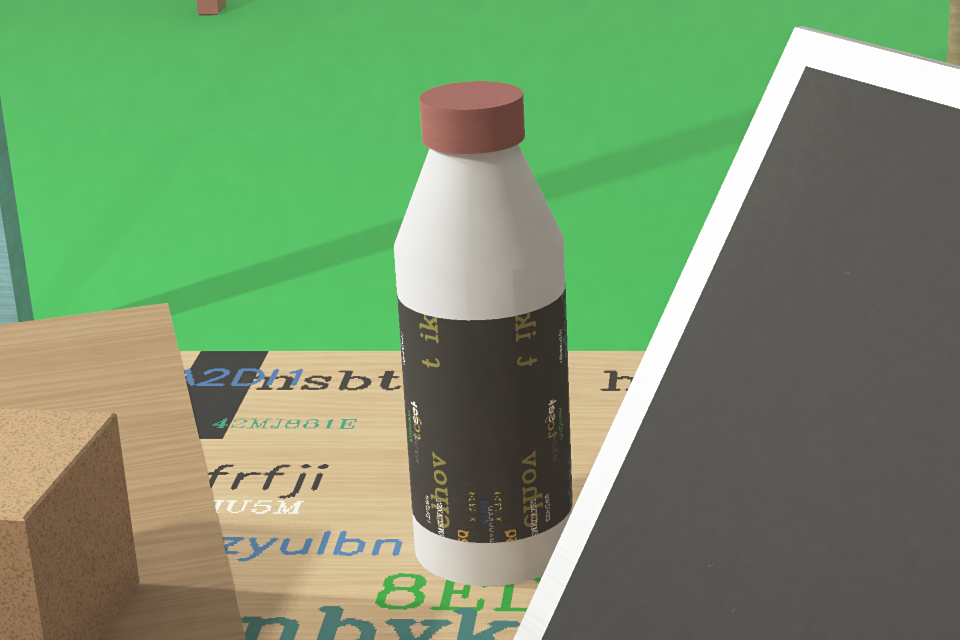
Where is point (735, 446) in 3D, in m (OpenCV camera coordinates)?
(0.056, 0.028, 0.409)

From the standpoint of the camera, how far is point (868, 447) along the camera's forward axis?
38.2 centimetres

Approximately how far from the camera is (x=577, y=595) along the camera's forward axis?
431mm

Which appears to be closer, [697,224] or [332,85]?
[697,224]

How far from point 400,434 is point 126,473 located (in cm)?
9.8

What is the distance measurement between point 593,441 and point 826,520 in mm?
279

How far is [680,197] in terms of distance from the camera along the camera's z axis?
2.757m

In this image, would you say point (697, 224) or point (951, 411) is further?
point (697, 224)

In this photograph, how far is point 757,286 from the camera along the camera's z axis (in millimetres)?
418

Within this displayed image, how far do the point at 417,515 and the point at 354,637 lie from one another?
0.048 metres

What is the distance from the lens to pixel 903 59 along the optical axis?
1.335 feet

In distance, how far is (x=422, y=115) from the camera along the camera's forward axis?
1.763 ft

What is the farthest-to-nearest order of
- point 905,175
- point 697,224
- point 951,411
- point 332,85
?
point 332,85 → point 697,224 → point 905,175 → point 951,411

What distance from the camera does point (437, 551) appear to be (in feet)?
1.891

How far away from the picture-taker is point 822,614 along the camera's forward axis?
378 millimetres

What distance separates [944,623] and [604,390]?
348 mm

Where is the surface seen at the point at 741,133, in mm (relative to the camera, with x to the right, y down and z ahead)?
(424, -302, 3034)

